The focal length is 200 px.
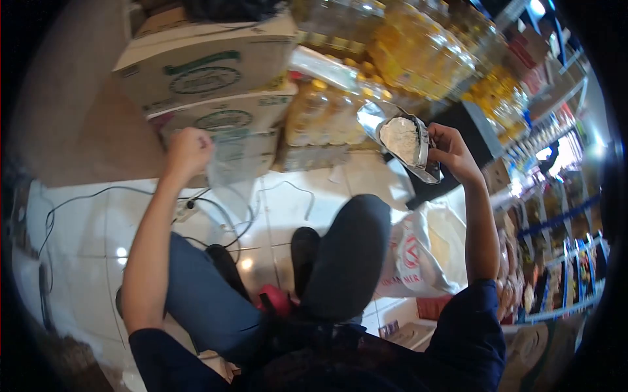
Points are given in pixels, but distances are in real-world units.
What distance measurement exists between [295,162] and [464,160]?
654 millimetres

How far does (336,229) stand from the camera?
0.458 meters

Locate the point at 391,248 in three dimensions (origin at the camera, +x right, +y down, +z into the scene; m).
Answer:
(0.264, 0.178, 0.600)

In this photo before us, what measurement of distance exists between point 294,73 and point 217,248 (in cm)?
64.0

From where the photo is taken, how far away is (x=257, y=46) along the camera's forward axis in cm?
27.8

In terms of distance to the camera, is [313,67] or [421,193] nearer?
[313,67]

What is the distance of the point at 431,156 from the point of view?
28.6cm

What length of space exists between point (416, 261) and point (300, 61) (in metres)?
0.581

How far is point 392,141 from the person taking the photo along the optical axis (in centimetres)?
30.0

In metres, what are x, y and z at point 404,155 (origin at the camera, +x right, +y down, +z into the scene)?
(0.153, -0.063, 0.296)

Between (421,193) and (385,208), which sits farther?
(421,193)

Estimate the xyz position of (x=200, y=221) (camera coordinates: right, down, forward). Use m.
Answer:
(-0.417, 0.104, 0.680)

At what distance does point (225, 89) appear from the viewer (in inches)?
14.30

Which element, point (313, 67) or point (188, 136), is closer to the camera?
point (188, 136)

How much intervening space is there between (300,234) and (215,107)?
1.825ft

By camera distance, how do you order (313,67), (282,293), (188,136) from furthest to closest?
(282,293)
(313,67)
(188,136)

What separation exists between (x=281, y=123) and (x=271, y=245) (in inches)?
17.73

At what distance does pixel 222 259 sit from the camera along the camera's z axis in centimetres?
67.0

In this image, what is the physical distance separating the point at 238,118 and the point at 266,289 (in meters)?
0.555

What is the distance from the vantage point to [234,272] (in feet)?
2.196

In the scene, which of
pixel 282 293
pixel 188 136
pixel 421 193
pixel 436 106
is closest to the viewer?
pixel 188 136

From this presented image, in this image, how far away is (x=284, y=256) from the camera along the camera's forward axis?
29.65 inches

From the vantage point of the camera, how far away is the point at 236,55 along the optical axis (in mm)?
283
